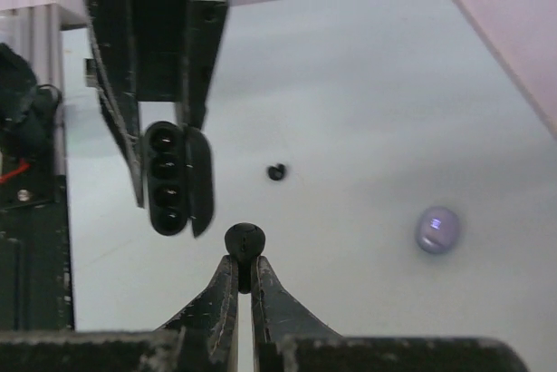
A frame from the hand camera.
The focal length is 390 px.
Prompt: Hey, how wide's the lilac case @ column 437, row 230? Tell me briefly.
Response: For the lilac case @ column 437, row 230, the width is 5.1cm.

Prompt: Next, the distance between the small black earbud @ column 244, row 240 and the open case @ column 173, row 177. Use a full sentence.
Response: From the small black earbud @ column 244, row 240 to the open case @ column 173, row 177 it is 9.6cm.

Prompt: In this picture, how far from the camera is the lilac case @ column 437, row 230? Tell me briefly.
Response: The lilac case @ column 437, row 230 sits 47.7cm from the camera.

